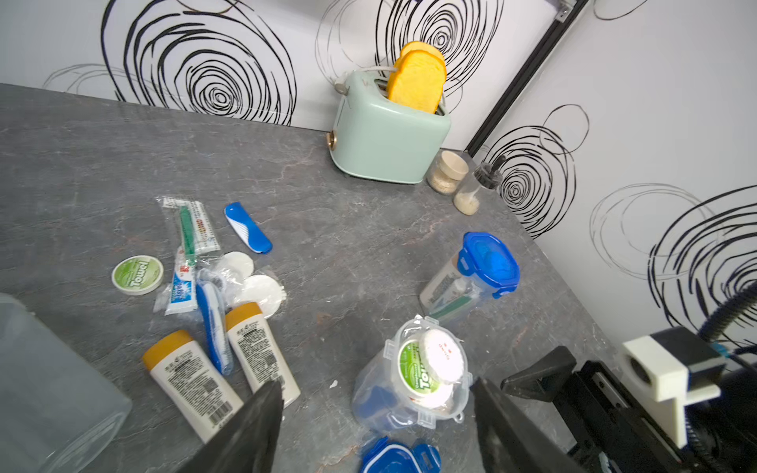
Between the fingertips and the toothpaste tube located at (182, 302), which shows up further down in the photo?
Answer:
the fingertips
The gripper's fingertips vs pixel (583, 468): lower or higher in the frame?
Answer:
higher
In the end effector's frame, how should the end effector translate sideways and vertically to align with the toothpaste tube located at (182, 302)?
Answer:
left by 8.5 in, then down by 4.1 in
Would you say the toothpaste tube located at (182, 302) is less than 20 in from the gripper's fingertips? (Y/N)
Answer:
Y
